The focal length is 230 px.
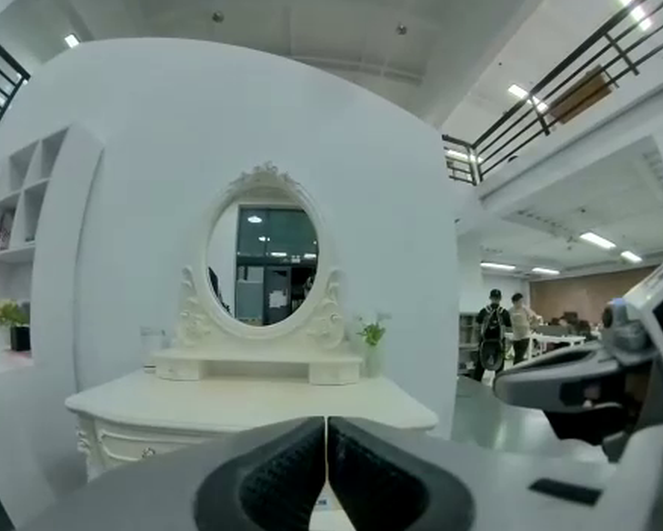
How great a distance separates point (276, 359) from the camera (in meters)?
0.702

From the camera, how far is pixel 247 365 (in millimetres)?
742

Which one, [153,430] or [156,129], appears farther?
[156,129]

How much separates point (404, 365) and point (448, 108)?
528.5 cm

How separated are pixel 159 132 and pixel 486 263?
553.2 centimetres

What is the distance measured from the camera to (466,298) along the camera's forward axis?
4.024 m

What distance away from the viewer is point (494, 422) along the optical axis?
4.993ft

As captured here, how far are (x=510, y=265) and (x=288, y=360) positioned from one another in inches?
215.17

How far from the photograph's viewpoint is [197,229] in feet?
2.758

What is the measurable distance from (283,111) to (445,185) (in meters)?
0.895

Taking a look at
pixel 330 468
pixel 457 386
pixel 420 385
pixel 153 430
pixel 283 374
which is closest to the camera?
pixel 330 468

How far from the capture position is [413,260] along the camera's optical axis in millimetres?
985

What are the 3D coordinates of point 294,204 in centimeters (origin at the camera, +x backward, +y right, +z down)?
(-94.4, -15.3, -25.6)

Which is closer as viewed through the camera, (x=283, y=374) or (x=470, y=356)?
(x=283, y=374)

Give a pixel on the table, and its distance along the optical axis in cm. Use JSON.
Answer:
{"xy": [259, 406], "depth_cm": 49.5}

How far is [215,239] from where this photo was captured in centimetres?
87.9

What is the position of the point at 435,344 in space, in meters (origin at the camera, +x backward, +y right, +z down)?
(-0.928, 0.469, 0.341)

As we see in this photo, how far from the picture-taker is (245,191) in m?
0.911
